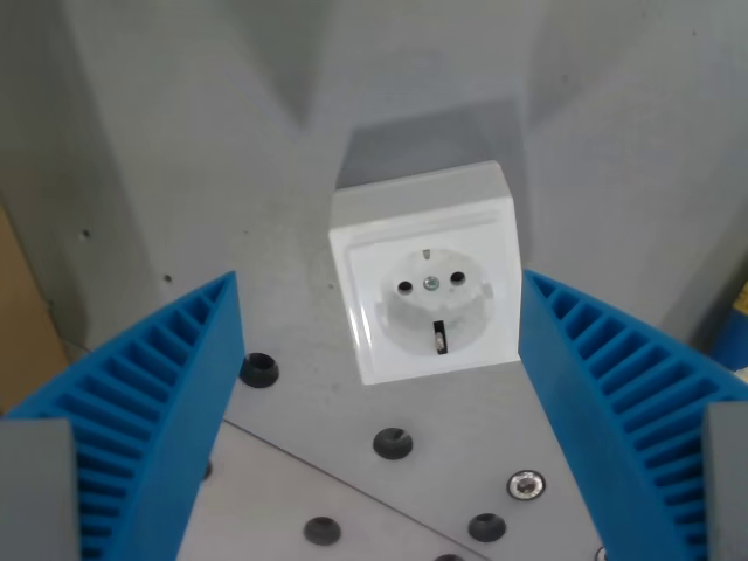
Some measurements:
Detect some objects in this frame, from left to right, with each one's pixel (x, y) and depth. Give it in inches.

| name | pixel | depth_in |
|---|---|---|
| brown cardboard box | [32, 353] | 10.9 |
| white power socket | [429, 265] | 9.7 |
| silver metal screw | [526, 484] | 13.1 |

